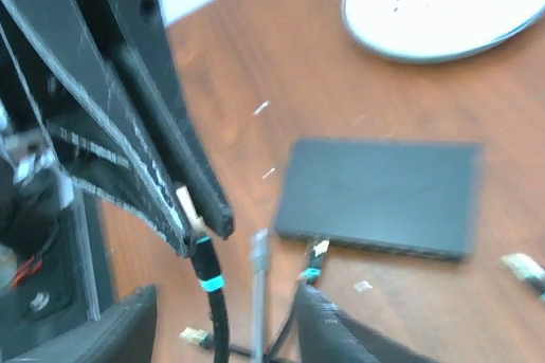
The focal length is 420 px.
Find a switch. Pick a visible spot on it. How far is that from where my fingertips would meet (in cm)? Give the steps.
Where the fingertips would meet: at (224, 292), depth ≈ 14.9 cm
Switch: at (379, 199), depth ≈ 35.3 cm
Ahead = object depth − fingertip depth = 35.3 − 14.9 = 20.4 cm
Right of the fingertips ≈ 12.9 cm
Down from the fingertips ≈ -5.4 cm
Straight-line distance = √(ahead² + right² + down²) = √(20.4² + 12.9² + (-5.4)²) = 24.7 cm
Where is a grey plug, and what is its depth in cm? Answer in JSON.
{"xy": [257, 248], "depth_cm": 40.0}
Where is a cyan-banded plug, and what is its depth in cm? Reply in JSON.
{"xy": [314, 255], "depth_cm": 36.0}
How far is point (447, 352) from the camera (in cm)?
31.3
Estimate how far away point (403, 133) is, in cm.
39.7
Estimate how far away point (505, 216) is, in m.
0.337
